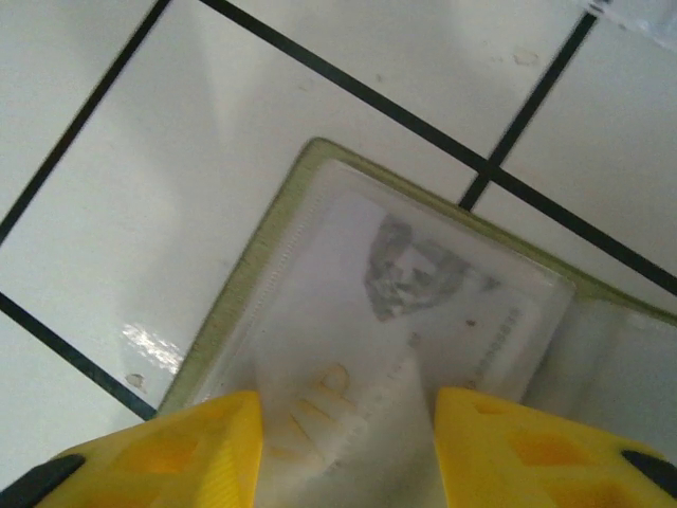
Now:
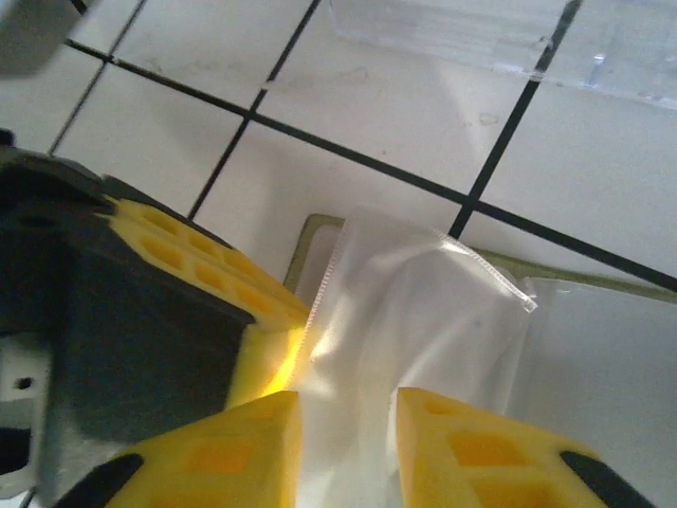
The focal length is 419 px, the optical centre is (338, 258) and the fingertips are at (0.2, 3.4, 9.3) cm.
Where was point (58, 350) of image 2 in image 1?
out of view
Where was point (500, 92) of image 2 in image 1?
[546, 20]
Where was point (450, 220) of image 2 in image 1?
[460, 189]
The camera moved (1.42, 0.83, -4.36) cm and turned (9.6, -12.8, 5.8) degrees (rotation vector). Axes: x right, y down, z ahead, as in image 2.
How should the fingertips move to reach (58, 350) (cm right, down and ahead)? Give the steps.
Same point in image 1: out of view, so can't triangulate
Depth ≈ 7.7 cm
Right of the camera = (x − centre x) × depth / focal length = (58 − 338) × 7.7 / 419 = -5.1 cm
Down from the camera = (y − centre y) × depth / focal length = (350 − 258) × 7.7 / 419 = 1.7 cm
From the fingertips = (right, down, depth) − fingertips = (-5.1, 1.7, 7.7) − (0.2, 3.4, 9.3) = (-5.3, -1.7, -1.6) cm
Between the fingers? no
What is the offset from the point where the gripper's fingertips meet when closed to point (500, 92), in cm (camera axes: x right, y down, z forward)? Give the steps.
Same point in image 1: (546, 20)
Lens distortion: small
Without the rotation = (546, 20) rotated by (-9.6, 12.8, -5.8) degrees = (629, 56)
Parallax in x = 629 − 500 = 129 px
Pixels from centre = 629 − 338 = 291 px
Depth = (focal length × move right − pixels from centre × move ahead) / parallax = (419 × 1.42 − 291 × (-4.36)) / 129 = (594.98 − (-1268.76)) / 129 = 1863.74 / 129 = 14.4 cm
Right of the camera = (x − centre x) × depth / focal length = (500 − 338) × 14.4 / 419 = 5.6 cm
Down from the camera = (y − centre y) × depth / focal length = (92 − 258) × 14.4 / 419 = -5.7 cm
From the fingertips = (right, down, depth) − fingertips = (5.6, -5.7, 14.4) − (0.2, 3.4, 9.3) = (5.4, -9.1, 5.1) cm
Between the fingers? no
